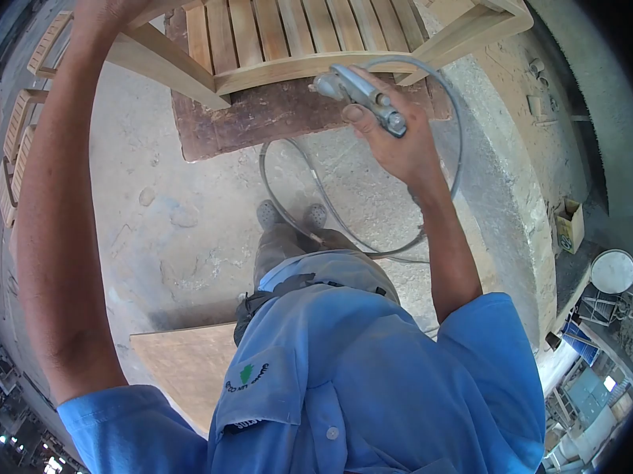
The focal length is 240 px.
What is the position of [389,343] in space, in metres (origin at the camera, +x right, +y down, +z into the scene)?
(0.087, 0.121, 0.251)

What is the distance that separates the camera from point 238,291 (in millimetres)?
1335

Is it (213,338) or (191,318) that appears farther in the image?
(191,318)

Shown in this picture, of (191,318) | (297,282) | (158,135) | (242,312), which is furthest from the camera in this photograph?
(191,318)

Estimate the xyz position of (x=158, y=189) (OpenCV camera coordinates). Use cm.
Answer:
(-86.0, -27.7, 111.8)

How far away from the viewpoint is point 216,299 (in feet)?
4.392

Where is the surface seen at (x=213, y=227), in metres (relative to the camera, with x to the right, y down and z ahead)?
(-0.542, -0.053, 1.203)

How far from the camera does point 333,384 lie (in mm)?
204

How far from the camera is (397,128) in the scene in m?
0.207

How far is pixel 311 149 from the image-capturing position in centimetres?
113.6

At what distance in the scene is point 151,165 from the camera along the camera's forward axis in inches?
42.16

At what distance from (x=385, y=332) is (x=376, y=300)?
99mm

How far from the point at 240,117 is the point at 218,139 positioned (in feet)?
0.251

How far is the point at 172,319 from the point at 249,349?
57.13 inches

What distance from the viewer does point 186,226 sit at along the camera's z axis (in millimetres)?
1187

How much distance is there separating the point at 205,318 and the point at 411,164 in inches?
59.45

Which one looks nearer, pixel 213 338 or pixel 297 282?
pixel 297 282

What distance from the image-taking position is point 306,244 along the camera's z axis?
40.59 inches

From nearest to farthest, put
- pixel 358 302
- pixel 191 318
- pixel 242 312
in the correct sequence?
1. pixel 358 302
2. pixel 242 312
3. pixel 191 318

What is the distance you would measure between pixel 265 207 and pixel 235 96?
27.65 inches

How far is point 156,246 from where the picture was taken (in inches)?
47.27

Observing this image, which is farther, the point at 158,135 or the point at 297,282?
the point at 158,135

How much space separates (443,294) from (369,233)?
1.006 metres
